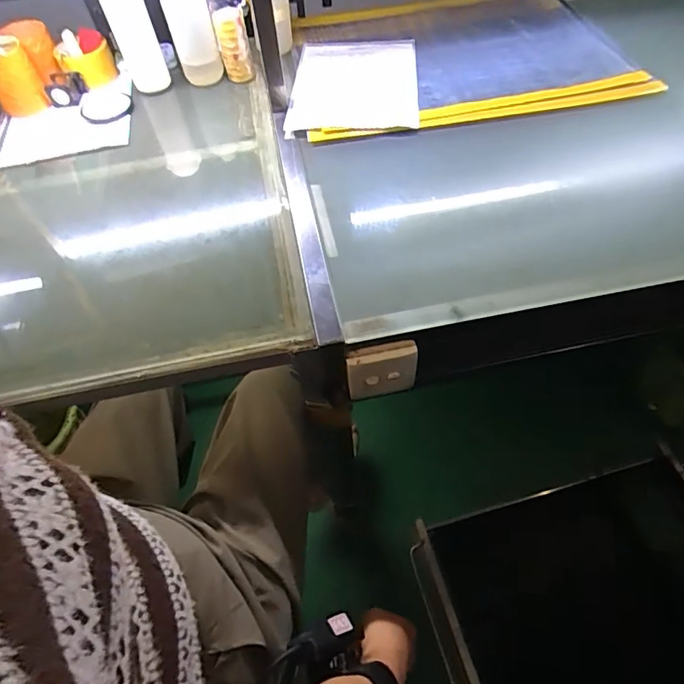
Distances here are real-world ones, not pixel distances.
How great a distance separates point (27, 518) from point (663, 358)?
53.34 inches

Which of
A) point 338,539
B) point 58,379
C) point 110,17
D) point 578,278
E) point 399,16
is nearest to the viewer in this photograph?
point 58,379

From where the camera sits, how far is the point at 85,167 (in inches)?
28.96

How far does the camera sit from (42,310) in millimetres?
969

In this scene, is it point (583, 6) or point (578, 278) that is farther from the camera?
point (583, 6)

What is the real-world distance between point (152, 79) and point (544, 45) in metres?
0.718

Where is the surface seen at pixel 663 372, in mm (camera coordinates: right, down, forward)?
(813, 76, 1184)

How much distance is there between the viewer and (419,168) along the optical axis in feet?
2.755

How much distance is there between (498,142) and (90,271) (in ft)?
2.734

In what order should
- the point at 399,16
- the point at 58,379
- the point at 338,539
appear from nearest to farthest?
1. the point at 58,379
2. the point at 399,16
3. the point at 338,539

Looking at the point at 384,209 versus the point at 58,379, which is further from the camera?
the point at 384,209

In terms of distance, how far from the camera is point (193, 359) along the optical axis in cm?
53.1

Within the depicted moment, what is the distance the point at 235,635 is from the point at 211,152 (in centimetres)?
68.6

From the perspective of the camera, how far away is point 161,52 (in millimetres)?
820

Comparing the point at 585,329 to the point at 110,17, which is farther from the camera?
the point at 110,17

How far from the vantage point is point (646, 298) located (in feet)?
1.859

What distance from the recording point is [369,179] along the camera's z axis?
33.52 inches

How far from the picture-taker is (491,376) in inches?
55.21

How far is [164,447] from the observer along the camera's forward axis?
67.1cm

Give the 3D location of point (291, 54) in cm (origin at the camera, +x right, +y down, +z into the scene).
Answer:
(-9.5, -53.3, 86.8)

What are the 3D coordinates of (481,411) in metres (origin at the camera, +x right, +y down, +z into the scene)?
(0.425, 0.211, 1.427)

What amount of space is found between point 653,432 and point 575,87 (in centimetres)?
90.3

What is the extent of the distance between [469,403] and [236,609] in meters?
1.126
